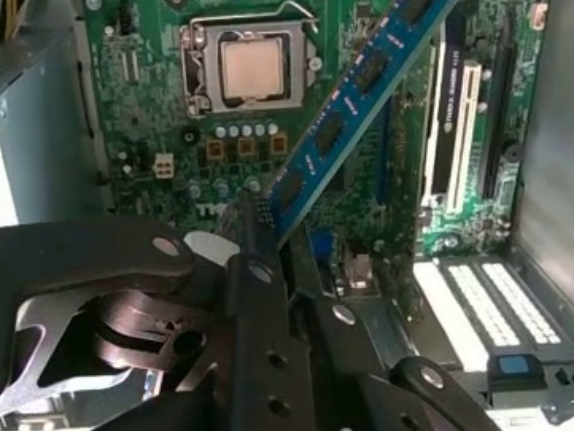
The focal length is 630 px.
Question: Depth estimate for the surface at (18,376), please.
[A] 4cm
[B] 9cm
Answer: B

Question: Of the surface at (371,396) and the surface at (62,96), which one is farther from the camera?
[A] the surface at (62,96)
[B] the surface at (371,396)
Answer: A

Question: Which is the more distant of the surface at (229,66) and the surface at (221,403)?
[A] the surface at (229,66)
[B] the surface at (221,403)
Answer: A

